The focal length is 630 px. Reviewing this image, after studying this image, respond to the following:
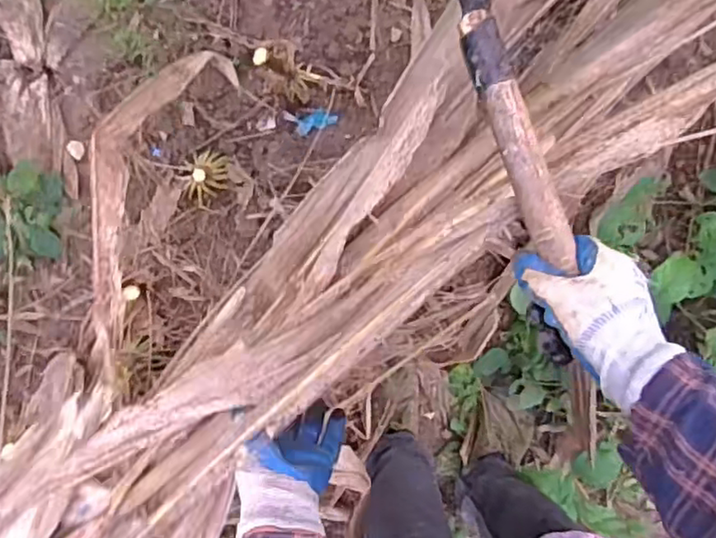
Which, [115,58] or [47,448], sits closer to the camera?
[47,448]

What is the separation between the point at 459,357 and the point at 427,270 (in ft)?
1.870

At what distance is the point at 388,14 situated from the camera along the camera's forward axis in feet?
3.099

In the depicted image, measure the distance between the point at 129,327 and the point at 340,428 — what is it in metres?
0.482

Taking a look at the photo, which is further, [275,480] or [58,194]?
[58,194]

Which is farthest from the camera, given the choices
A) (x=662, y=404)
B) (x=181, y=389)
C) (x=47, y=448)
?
(x=47, y=448)

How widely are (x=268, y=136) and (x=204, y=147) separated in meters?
0.099

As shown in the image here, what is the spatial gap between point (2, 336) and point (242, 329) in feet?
1.667

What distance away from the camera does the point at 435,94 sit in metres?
0.573

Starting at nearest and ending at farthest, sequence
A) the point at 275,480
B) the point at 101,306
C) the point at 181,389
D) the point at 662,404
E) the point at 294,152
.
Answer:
the point at 662,404
the point at 275,480
the point at 181,389
the point at 101,306
the point at 294,152

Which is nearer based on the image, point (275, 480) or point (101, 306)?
point (275, 480)

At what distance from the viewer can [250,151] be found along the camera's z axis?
3.186ft

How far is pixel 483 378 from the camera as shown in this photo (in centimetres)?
107.2

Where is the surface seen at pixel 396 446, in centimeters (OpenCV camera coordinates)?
(5.7, 26.3, 92.9)

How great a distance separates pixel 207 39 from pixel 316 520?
0.727 meters

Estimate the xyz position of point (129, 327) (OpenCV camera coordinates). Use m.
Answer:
(-0.351, 0.091, 0.965)

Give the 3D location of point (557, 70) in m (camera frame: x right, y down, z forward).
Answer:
(0.197, -0.196, 0.620)

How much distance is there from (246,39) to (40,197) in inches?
15.63

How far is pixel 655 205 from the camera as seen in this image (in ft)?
3.432

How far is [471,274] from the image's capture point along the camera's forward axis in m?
1.018

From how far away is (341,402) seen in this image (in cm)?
93.3

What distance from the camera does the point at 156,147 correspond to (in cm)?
96.5

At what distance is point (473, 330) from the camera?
3.363 ft
